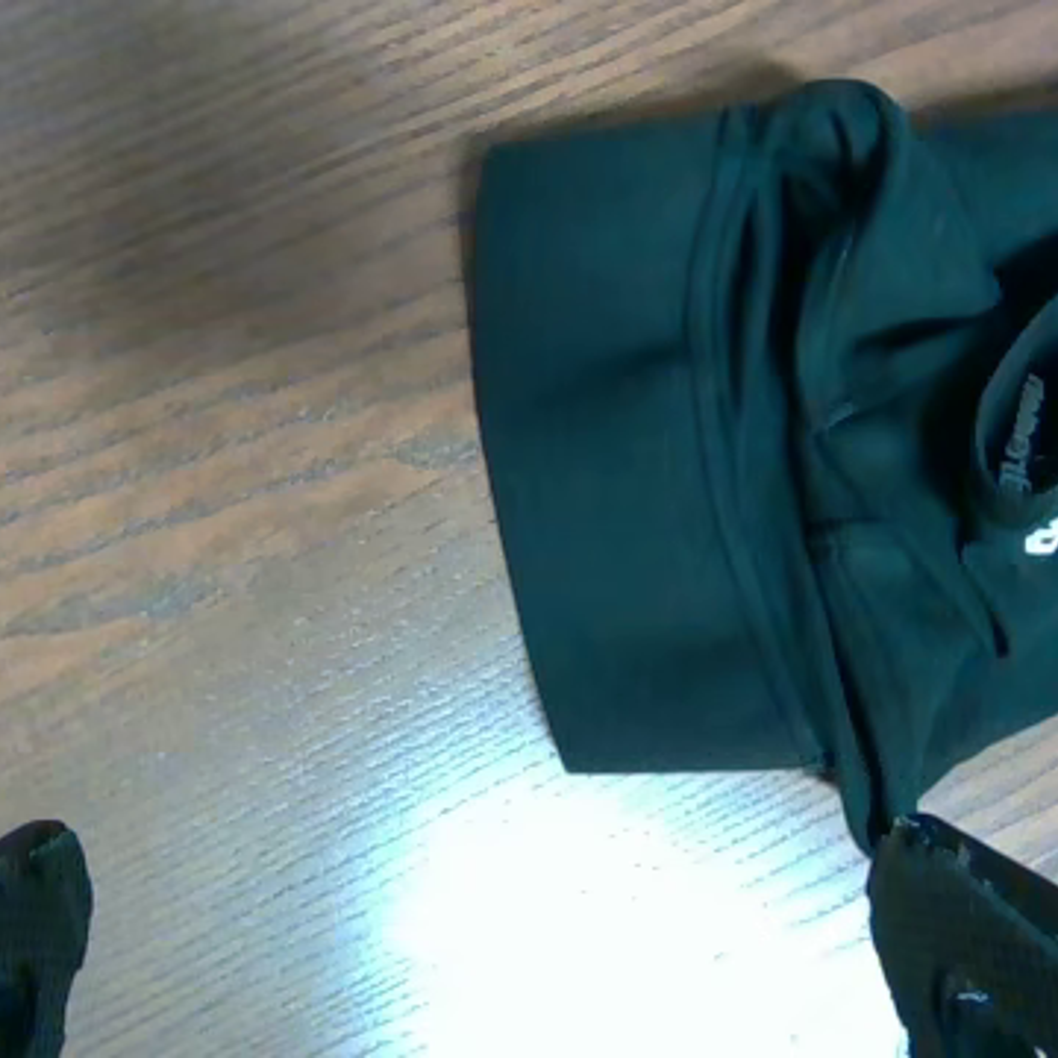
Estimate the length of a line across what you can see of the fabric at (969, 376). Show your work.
Actual span ≈ 17.2 cm
Edge pixels: (936, 127), (1016, 730)
Span in pixels = √((1016 - 936)² + (730 - 127)²) = 608 px
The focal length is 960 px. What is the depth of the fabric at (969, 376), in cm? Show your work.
Distance from the camera = focal length × actual span / span in pixels = 960 × 17.2 / 608 = 27.2 cm
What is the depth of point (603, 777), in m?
0.264
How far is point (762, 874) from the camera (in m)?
0.269
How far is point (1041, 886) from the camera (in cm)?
7.5
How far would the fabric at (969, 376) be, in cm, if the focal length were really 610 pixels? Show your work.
Distance from the camera = focal length × actual span / span in pixels = 610 × 17.2 / 608 = 17.3 cm
